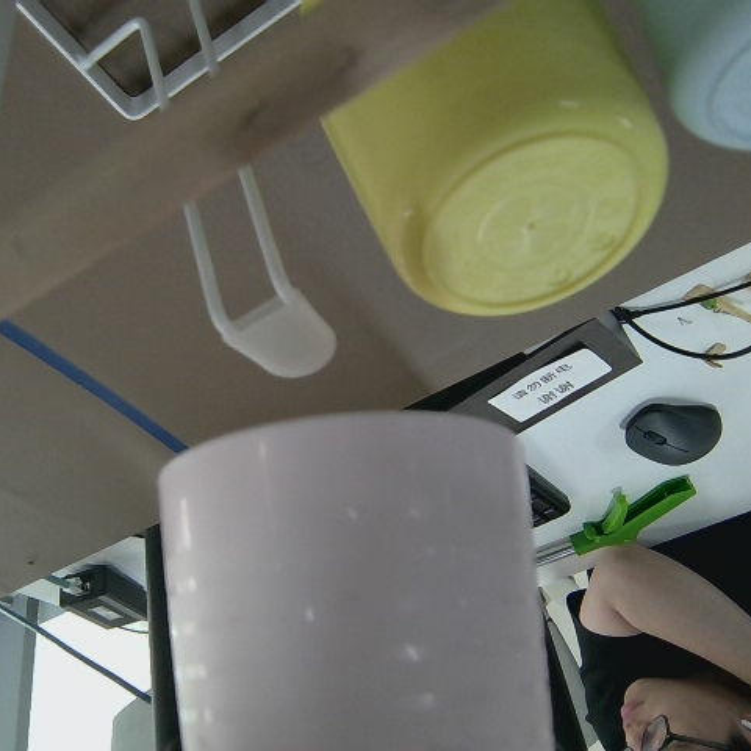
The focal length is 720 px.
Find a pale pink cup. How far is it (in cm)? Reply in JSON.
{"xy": [346, 595], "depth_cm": 9.3}
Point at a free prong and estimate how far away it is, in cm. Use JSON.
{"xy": [266, 329], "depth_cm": 15.9}
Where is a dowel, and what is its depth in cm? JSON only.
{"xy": [160, 171], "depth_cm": 10.5}
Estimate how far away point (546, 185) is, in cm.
13.8
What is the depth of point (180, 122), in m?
0.10
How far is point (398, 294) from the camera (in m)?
0.39
